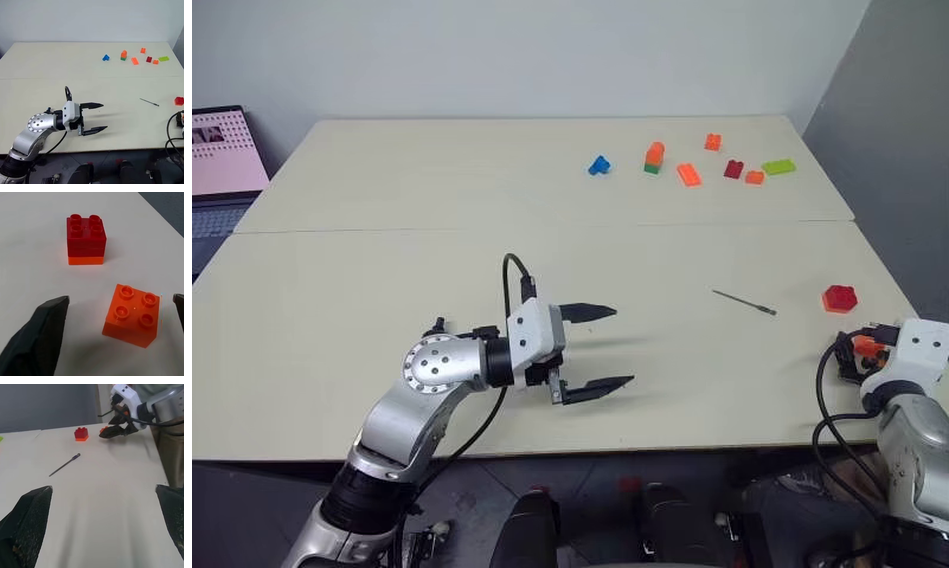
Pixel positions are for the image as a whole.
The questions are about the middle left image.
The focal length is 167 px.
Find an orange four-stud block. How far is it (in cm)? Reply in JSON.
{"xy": [132, 315], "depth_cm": 10.4}
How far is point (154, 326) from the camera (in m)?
0.101
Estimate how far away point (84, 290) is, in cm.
14.4
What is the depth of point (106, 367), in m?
0.104
